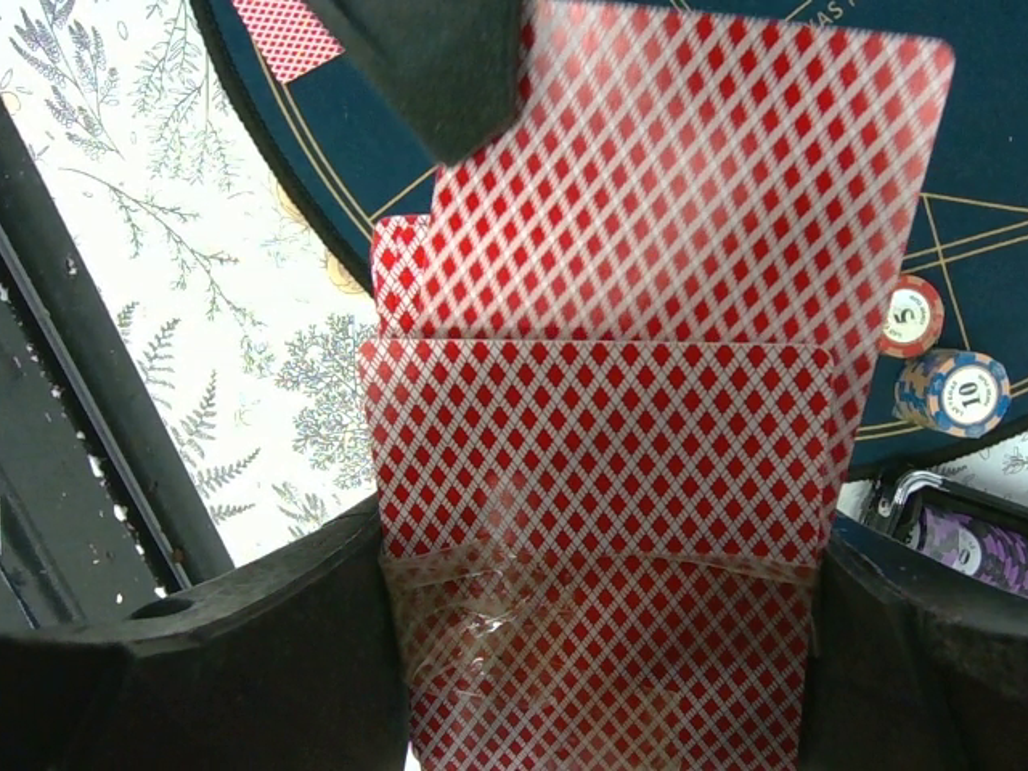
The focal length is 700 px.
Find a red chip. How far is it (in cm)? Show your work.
Position in the image: (911, 330)
Opposite edges: (905, 356), (924, 280)
Size in the image = √((924 - 905)² + (356 - 280)²) = 78 px
Physical size ≈ 3.8 cm
Depth = focal length · physical size / size in the image = 700 · 3.8 / 78 = 34.1 cm
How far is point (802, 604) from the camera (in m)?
0.100
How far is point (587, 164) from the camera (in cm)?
8.8
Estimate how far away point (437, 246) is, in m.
0.092
